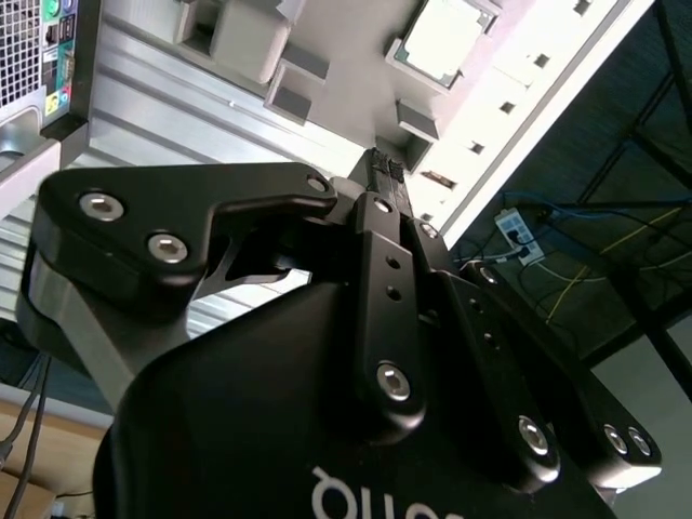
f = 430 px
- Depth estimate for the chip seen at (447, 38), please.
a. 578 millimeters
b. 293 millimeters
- b
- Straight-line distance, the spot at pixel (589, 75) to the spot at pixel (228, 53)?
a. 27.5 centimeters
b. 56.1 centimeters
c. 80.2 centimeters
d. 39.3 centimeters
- a
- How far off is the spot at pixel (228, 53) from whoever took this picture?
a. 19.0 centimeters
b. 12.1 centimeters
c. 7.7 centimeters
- a
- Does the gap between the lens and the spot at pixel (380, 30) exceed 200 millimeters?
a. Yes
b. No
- a
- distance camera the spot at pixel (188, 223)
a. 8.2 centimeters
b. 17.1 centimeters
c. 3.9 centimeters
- a
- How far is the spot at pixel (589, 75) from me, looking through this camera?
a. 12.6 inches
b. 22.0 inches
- a
